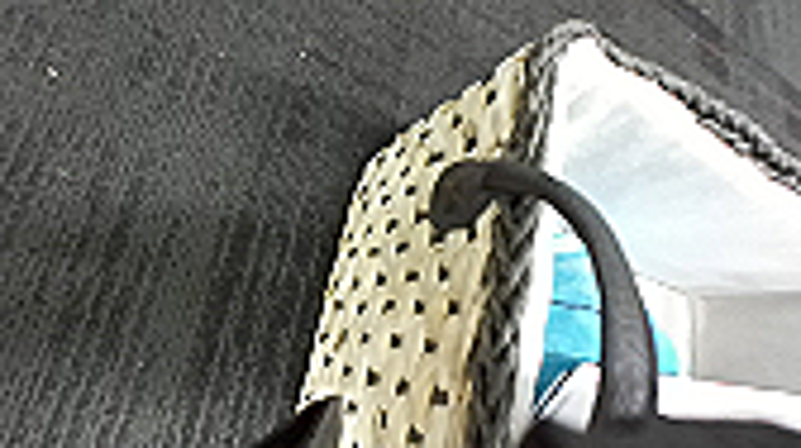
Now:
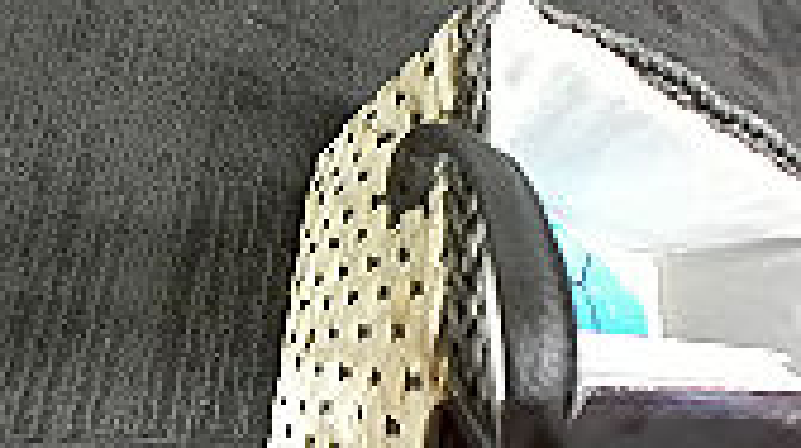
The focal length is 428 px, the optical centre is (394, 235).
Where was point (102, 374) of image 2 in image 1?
[129, 397]
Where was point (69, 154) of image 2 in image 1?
[122, 177]
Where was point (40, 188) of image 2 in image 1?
[92, 208]
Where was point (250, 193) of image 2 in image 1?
[289, 224]
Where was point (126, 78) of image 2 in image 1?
[184, 106]
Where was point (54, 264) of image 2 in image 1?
[97, 283]
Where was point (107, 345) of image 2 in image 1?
[137, 369]
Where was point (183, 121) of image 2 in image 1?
[233, 150]
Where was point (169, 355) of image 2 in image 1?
[196, 382]
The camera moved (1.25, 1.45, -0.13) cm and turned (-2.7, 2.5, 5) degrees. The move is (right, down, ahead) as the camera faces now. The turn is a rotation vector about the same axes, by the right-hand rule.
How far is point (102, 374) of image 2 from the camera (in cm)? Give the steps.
Same point in image 1: (129, 397)
Lens distortion: small
With the camera's turn undone = (129, 397) rotated by (2.7, -2.5, -5) degrees = (122, 402)
Shift in y = 402 - 374 = 28 px
Pixels from centre = 402 - 235 = 167 px
Depth = (focal length × move down - pixels from centre × move ahead) / shift = (428 × 1.45 - 167 × (-0.13)) / 28 = (620.6 - (-21.71)) / 28 = 642.31 / 28 = 22.9 cm
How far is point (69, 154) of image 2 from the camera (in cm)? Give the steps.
Same point in image 1: (122, 177)
Lens distortion: small
With the camera's turn undone = (122, 177) rotated by (2.7, -2.5, -5) degrees = (88, 180)
Shift in y = 180 - 154 = 26 px
Pixels from centre = 180 - 235 = -55 px
Depth = (focal length × move down - pixels from centre × move ahead) / shift = (428 × 1.45 - (-55) × (-0.13)) / 26 = (620.6 - 7.15) / 26 = 613.45 / 26 = 23.6 cm
